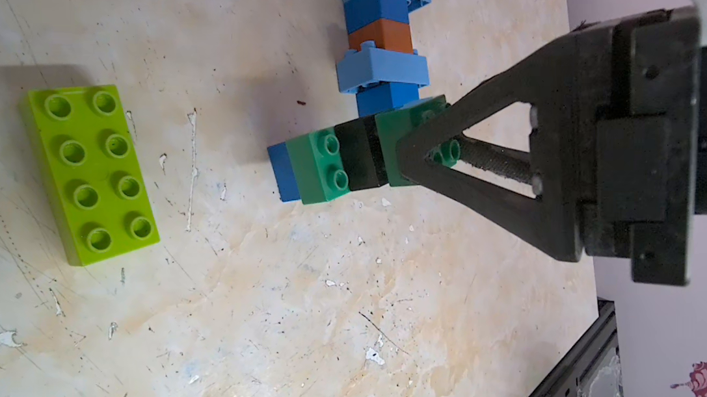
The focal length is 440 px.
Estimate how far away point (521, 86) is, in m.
0.142
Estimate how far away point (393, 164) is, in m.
0.198
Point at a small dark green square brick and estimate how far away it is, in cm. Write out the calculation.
Position in the image: (310, 149)
Edges: (294, 173), (342, 160)
Size in the image = sqrt((342 - 294)^2 + (173 - 160)^2) = 50 px
Real size: about 2.4 cm
Distance = focal length * real size / size in the image = 440 * 2.4 / 50 = 21.1 cm
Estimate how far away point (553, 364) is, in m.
0.548
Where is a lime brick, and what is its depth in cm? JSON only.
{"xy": [76, 119], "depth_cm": 16.6}
